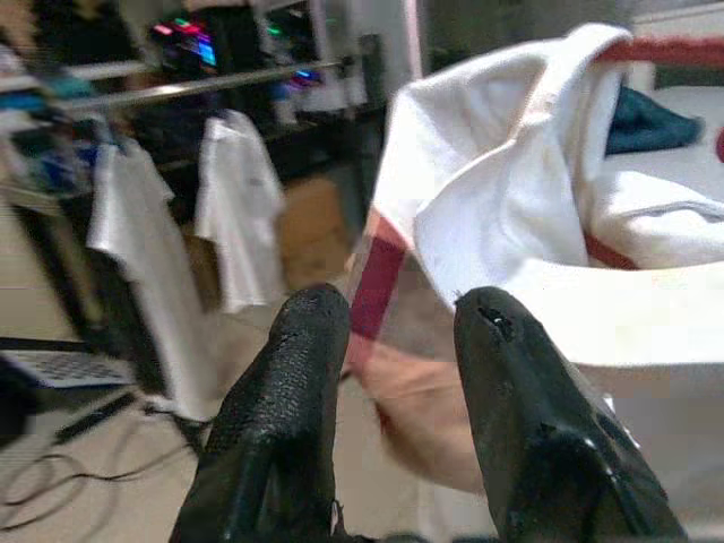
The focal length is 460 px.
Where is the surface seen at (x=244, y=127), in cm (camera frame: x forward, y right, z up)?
(106.0, -28.0, 35.1)

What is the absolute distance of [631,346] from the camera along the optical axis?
0.432ft

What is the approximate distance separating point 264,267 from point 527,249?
96.0 cm

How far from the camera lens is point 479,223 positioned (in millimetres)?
172

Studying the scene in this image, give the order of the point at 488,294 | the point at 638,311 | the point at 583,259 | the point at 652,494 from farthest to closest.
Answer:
the point at 583,259 > the point at 638,311 > the point at 488,294 > the point at 652,494

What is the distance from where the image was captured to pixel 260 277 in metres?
1.073

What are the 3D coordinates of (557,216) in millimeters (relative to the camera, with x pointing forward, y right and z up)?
(179, 76, 24)

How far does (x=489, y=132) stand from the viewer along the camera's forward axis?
0.644 feet

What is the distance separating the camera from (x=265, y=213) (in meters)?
1.120

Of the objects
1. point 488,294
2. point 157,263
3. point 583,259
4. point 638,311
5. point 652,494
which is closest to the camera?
point 652,494

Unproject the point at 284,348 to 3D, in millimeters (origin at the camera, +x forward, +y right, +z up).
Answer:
(71, -12, -11)

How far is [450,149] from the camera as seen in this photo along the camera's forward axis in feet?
0.676

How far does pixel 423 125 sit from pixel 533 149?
0.183 ft

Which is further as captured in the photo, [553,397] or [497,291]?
[497,291]

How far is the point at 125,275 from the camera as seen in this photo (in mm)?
1003

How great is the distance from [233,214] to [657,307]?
0.954 meters

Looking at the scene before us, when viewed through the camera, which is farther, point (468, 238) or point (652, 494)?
point (468, 238)

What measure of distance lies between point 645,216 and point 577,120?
0.046m

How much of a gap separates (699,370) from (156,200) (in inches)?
40.20

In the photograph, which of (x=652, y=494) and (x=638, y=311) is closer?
(x=652, y=494)

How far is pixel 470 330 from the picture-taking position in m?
0.087

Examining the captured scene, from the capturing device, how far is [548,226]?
18.0 cm

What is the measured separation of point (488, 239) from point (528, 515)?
122 mm
